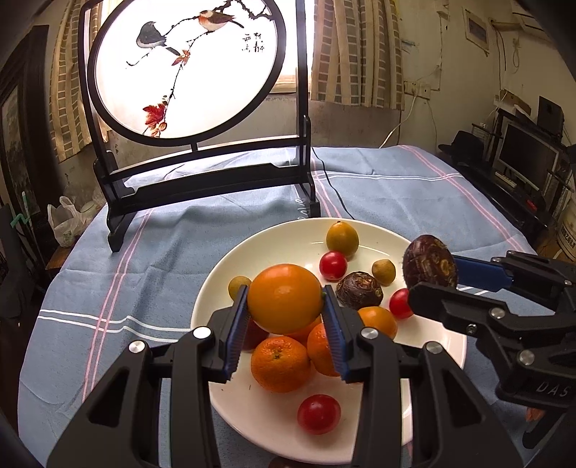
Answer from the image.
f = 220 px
A string stretched from the dark brown fruit at (x=359, y=290) to the white plate at (x=288, y=241) would measure 104 millimeters.
From the viewpoint of this photo, the white plate at (x=288, y=241) is 262 millimeters away.
The distance from the camera to the round bird painting at (x=187, y=68) is 220 millimeters.
The z-distance from the camera to pixel (x=383, y=284) is 221 millimeters.
The camera is separated from the dark brown fruit at (x=359, y=290) by 194 millimeters.
